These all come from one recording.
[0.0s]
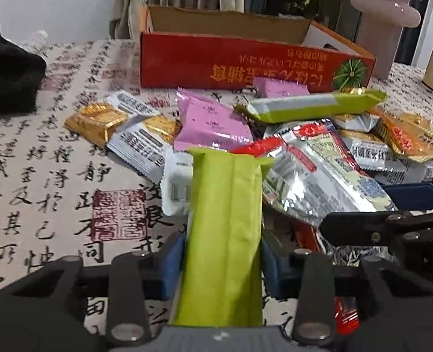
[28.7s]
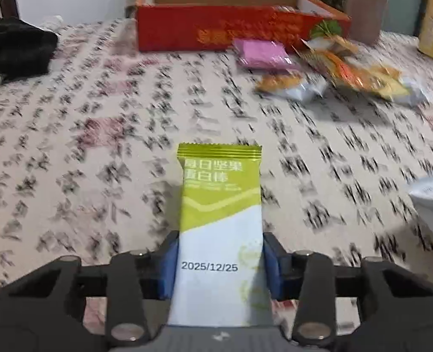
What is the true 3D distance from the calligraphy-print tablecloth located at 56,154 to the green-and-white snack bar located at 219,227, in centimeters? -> 16.6 cm
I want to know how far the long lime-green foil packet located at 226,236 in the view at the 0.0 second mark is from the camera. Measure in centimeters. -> 14.2 cm
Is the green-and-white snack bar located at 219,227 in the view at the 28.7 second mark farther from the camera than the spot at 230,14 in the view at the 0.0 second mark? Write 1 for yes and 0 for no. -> 0
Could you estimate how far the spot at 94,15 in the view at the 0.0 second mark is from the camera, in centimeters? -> 154.7 cm
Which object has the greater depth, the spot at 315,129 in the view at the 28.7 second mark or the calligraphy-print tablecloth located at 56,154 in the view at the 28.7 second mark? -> the spot at 315,129 in the view at the 28.7 second mark
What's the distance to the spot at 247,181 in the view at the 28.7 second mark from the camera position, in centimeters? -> 16.8 cm
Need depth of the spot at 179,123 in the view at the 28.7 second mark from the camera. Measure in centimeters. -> 28.3 cm
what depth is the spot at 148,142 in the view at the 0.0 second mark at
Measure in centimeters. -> 25.1 cm
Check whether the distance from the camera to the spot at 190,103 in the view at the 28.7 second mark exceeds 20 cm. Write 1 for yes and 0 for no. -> 1
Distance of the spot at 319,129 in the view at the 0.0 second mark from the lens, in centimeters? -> 24.9 cm
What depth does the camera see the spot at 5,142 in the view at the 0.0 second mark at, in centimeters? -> 25.5 cm
